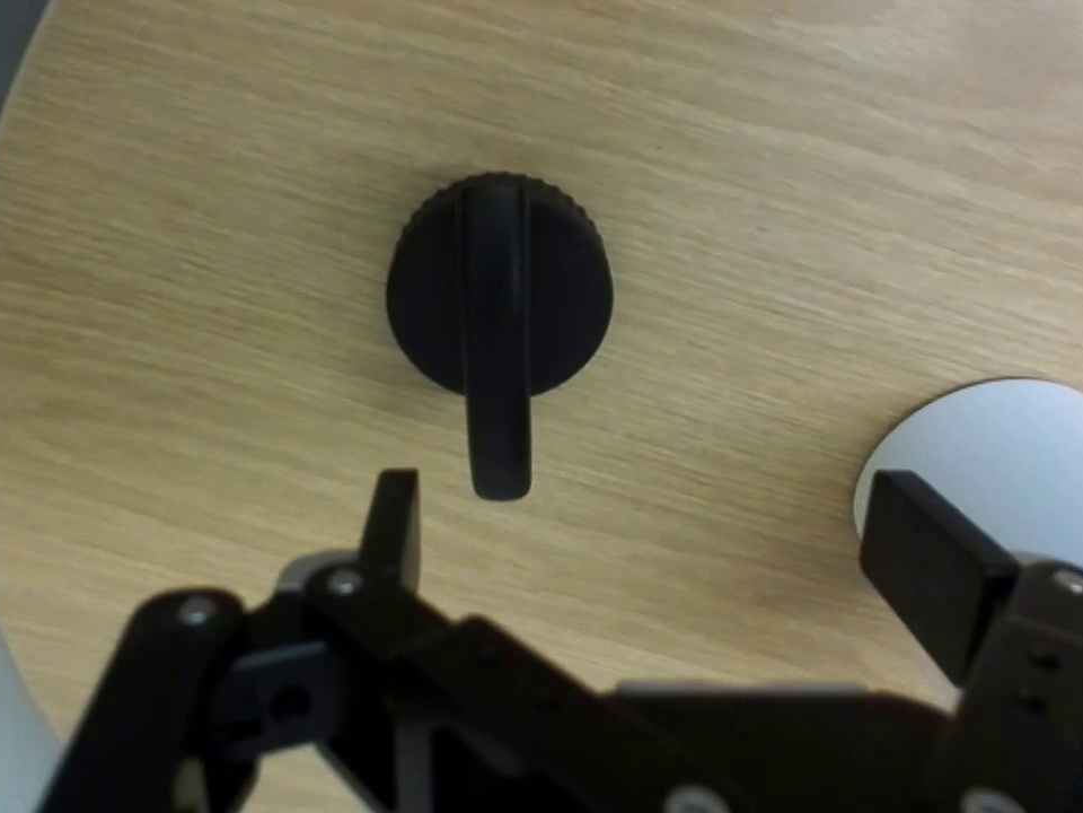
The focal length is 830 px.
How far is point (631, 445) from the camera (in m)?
0.299
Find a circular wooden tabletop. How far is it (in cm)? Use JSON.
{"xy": [208, 202], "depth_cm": 25.5}
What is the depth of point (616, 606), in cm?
34.1
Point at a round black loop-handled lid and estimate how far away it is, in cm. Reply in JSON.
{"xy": [500, 305], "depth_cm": 21.3}
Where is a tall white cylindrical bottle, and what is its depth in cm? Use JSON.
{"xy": [1029, 457], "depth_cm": 24.9}
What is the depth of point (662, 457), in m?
0.301
